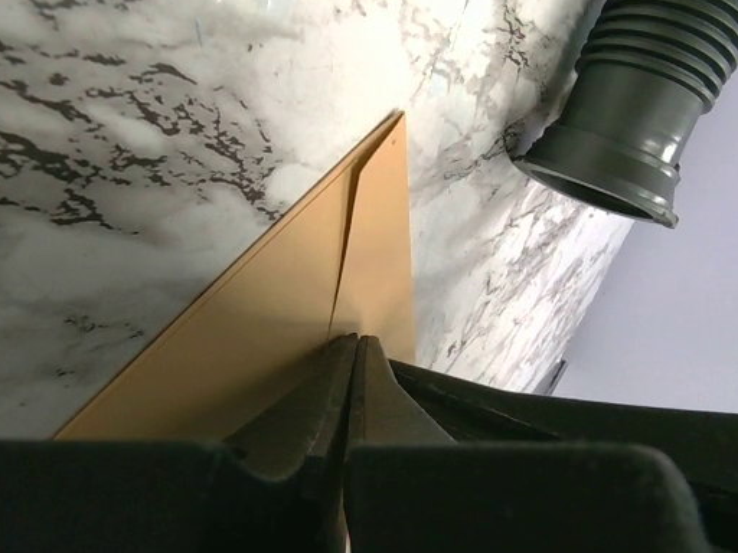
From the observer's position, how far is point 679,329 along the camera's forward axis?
764mm

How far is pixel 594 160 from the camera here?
6.65 inches

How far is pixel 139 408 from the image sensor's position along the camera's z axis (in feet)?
0.312

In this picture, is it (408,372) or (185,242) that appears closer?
(185,242)

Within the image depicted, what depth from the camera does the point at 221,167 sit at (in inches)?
3.36

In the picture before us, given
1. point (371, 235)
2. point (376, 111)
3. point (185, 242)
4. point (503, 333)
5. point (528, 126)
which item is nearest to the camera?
point (185, 242)

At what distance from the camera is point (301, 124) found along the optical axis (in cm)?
9.5

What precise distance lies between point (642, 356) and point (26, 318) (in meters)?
0.855

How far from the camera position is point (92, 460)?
0.034 metres

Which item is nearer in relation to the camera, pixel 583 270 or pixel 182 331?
pixel 182 331

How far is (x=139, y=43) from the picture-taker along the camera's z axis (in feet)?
0.213

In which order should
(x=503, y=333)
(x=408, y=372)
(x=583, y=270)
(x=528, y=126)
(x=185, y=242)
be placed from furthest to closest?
(x=583, y=270) > (x=503, y=333) > (x=528, y=126) > (x=408, y=372) > (x=185, y=242)

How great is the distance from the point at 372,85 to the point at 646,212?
11.2cm

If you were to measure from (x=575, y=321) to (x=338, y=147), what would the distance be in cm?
71.3

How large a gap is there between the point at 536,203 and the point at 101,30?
8.74 inches

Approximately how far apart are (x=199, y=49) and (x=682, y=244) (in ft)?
2.625

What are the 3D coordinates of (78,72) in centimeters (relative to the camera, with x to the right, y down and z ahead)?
(-3.1, -2.2, 6.1)

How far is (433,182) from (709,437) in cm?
8.9

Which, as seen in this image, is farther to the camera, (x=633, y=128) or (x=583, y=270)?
(x=583, y=270)

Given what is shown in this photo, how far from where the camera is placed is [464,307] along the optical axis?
0.792 feet

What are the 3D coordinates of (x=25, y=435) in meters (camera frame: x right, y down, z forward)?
(-0.048, 0.022, 0.080)

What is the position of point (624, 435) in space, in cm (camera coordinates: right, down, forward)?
(6.0, 3.8, 13.1)

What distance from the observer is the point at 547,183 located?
208 millimetres
